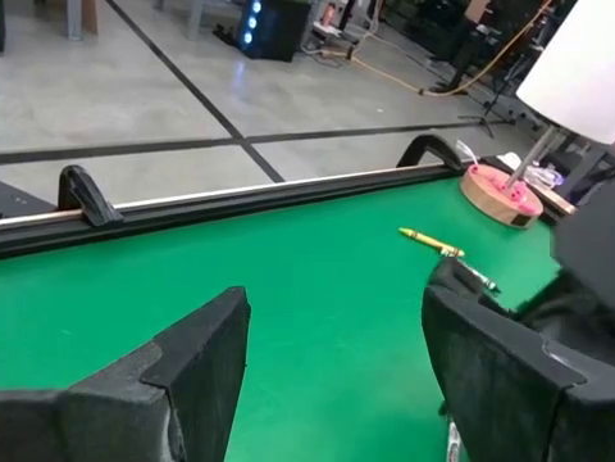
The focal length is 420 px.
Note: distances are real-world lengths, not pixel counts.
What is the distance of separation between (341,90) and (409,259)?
1945 millimetres

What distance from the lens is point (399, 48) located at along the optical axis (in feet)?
9.839

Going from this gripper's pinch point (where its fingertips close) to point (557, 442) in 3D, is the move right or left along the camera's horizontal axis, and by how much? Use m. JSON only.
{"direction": "right", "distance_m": 0.028}

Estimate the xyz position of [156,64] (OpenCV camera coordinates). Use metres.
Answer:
(-0.626, -0.689, 1.705)

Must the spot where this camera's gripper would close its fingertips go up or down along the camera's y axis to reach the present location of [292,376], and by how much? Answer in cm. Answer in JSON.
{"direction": "down", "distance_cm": 8.4}

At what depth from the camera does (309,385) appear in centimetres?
29.3

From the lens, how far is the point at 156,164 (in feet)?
4.089

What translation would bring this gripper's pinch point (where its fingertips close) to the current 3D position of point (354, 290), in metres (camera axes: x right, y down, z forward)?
(0.036, 0.036, 0.277)

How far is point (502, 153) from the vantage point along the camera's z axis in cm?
240.9

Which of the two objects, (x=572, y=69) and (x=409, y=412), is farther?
(x=572, y=69)

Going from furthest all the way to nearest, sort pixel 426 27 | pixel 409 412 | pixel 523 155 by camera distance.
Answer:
1. pixel 426 27
2. pixel 523 155
3. pixel 409 412

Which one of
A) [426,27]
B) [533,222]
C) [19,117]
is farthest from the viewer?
[426,27]

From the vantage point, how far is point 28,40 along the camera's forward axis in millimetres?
1487

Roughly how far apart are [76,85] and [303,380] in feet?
4.841

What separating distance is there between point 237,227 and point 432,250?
0.236 m

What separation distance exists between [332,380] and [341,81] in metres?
2.251

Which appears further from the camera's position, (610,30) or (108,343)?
(610,30)

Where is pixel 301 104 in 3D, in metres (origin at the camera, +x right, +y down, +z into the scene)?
(-0.028, -0.580, 1.912)

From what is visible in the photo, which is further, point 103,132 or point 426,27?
point 426,27

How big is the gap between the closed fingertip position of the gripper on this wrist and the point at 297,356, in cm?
21.2

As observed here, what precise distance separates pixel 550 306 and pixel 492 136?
102.19 inches

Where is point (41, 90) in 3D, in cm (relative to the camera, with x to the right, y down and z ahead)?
(-84.8, -44.7, 129.3)

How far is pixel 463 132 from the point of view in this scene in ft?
8.003

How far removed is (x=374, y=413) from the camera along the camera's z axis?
0.971 ft

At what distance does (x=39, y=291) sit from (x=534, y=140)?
317.1 centimetres

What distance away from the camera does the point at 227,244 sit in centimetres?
36.8

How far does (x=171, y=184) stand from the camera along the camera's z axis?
121.1cm
